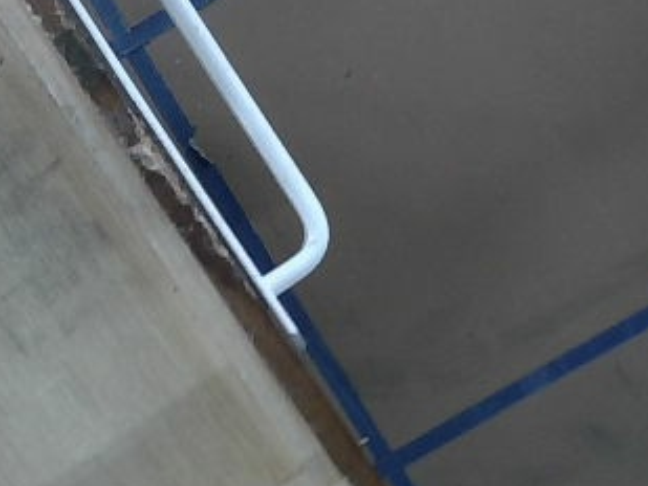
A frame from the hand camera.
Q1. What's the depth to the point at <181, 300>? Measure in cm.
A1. 35.7 cm.

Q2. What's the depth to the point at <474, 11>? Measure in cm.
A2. 46.6 cm.

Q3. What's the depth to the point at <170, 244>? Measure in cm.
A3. 31.0 cm.

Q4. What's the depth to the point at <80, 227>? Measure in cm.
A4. 35.4 cm.

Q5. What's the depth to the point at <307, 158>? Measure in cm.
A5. 46.9 cm.

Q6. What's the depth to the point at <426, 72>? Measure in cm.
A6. 46.8 cm.

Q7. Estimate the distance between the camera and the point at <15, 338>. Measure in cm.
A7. 35.1 cm.

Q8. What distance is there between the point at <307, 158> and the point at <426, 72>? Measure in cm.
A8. 6.8 cm.

